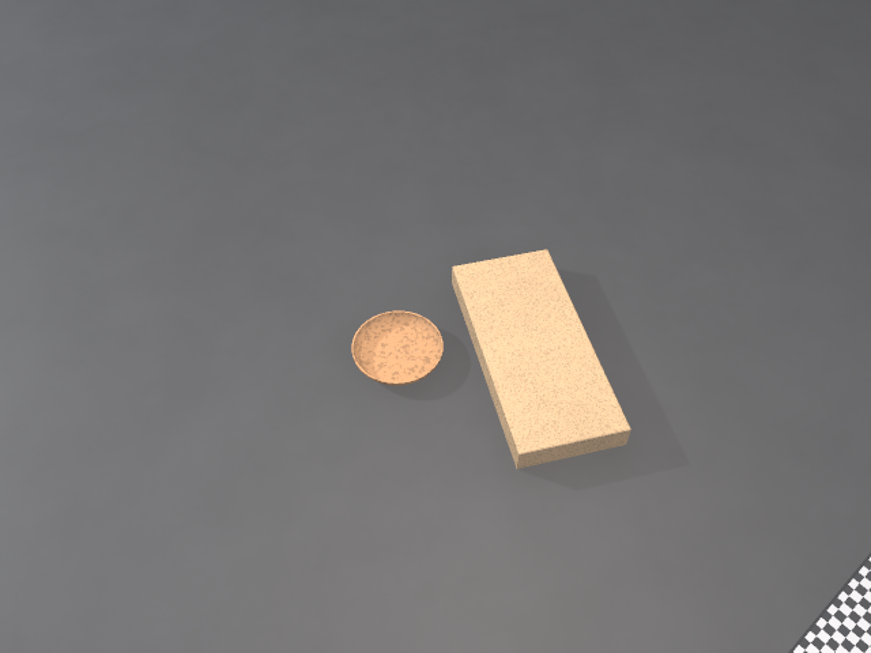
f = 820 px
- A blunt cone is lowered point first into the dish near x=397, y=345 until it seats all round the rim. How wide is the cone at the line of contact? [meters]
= 0.07
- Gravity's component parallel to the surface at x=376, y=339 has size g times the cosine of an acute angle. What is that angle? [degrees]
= 89
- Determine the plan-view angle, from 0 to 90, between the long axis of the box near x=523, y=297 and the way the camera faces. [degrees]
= 14
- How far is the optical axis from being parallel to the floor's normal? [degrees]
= 39
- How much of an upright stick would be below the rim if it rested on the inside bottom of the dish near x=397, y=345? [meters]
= 0.01
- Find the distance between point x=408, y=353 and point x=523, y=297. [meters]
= 0.11
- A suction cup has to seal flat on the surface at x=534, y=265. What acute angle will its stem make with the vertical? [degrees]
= 0
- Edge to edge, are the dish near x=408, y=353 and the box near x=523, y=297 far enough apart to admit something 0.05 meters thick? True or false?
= false
